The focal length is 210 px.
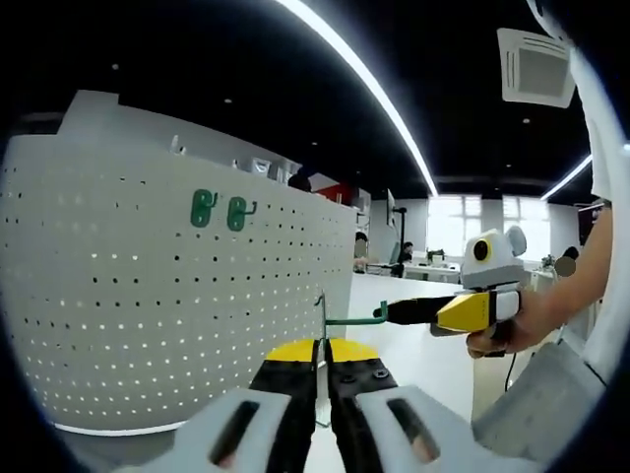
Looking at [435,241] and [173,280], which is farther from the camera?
[435,241]

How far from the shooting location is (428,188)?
478.5 cm

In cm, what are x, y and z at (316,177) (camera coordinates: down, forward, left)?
(-138.0, 440.4, 4.0)

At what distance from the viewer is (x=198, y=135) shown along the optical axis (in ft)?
7.37

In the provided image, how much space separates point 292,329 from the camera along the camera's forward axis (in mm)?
349

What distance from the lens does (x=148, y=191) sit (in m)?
0.16

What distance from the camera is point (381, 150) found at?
3.42 m

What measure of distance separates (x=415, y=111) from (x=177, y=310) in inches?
123.17

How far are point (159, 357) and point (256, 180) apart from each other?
268 mm

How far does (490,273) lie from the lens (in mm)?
164

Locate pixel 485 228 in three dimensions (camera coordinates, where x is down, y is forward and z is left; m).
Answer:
(-0.354, 4.271, -4.519)

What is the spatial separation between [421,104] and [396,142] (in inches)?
41.90

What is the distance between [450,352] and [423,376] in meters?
0.17

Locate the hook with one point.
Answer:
(338, 322)

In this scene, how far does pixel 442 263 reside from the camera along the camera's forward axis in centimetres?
343.3

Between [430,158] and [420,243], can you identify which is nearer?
[430,158]

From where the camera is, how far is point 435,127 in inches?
96.82

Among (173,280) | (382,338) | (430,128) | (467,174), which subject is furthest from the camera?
(467,174)
